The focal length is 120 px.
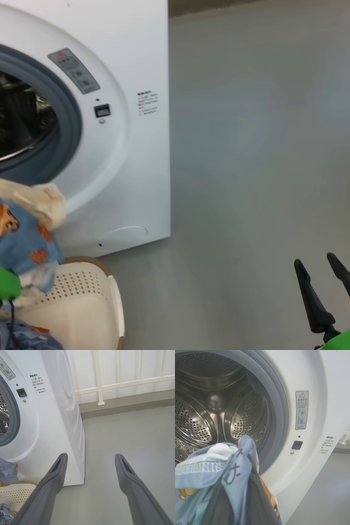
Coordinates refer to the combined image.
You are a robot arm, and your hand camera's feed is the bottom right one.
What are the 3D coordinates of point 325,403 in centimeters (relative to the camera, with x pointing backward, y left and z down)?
(-24.5, -11.8, -6.4)

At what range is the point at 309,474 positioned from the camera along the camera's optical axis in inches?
13.35

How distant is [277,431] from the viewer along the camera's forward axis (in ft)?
0.849

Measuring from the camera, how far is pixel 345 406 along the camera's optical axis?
0.858 feet

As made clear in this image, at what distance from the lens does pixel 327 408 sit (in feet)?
0.817

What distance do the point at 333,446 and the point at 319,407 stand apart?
0.115 meters

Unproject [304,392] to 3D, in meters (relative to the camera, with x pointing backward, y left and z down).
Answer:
(-0.233, -0.078, -0.083)

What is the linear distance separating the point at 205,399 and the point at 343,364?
47.3 centimetres

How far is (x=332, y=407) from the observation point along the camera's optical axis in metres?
0.251

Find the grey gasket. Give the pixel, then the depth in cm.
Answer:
(279, 411), 23.5 cm

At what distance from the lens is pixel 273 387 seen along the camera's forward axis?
8.00 inches

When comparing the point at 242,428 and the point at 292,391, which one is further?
the point at 242,428

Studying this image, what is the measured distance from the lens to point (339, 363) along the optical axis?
0.687 feet

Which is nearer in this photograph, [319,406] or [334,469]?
[319,406]

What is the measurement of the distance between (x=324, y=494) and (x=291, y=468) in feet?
2.264

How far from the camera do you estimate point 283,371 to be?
0.198 metres

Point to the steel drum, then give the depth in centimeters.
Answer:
(204, 406), 49.9 centimeters

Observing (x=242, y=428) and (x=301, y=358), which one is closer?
(x=301, y=358)

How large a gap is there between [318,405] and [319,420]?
0.110 ft
